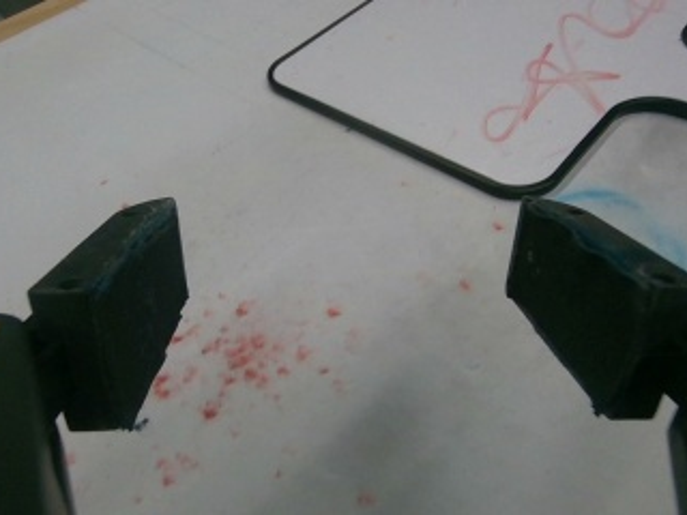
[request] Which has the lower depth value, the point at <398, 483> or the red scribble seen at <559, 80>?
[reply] The point at <398, 483>.
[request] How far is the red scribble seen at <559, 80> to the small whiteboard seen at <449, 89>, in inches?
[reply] 1.9 inches.
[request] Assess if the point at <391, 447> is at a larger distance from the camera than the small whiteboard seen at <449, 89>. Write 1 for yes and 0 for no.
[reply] 0
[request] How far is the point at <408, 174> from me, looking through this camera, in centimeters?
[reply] 19.2 centimeters.
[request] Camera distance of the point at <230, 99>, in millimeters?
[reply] 241 millimeters.
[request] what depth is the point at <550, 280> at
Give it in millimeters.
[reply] 96 millimeters.
